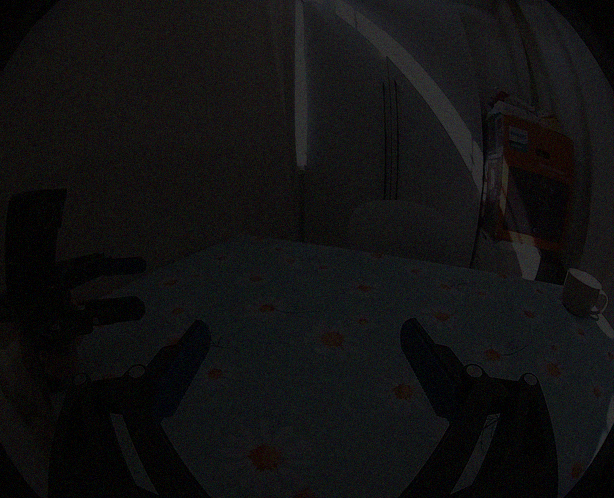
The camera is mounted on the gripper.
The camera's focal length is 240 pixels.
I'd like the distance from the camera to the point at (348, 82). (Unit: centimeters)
~100.8cm
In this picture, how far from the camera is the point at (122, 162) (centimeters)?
~32.5cm
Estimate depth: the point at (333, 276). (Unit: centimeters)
~41.0cm
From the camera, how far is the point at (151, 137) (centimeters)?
~36.8cm
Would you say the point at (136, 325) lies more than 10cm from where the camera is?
yes
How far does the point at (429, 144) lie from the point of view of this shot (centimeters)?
~94.7cm
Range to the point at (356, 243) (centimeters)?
~90.4cm
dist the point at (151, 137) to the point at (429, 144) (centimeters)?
~114.4cm
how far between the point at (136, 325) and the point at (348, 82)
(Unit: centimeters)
~137.2cm
